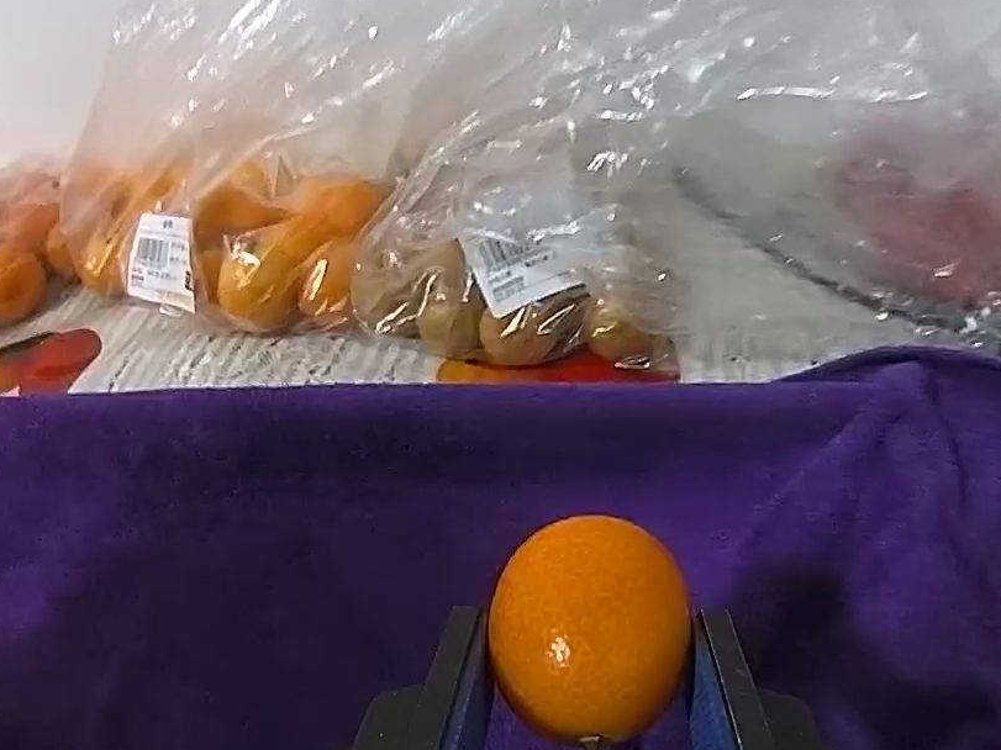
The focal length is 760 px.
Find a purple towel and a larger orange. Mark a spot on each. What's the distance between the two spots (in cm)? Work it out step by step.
Purple towel: pixel (180, 591), depth ≈ 19.3 cm
Larger orange: pixel (591, 608), depth ≈ 10.5 cm
Difference in the image plane ≈ 11.9 cm
Depth difference = 19.3 - 10.5 = 8.8 cm
Total distance = √(difference in the image plane² + depth difference²) = √(11.9² + 8.8²) = 14.8 cm
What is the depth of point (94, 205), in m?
0.290
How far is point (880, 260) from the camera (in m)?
0.221
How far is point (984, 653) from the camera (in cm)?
13.8
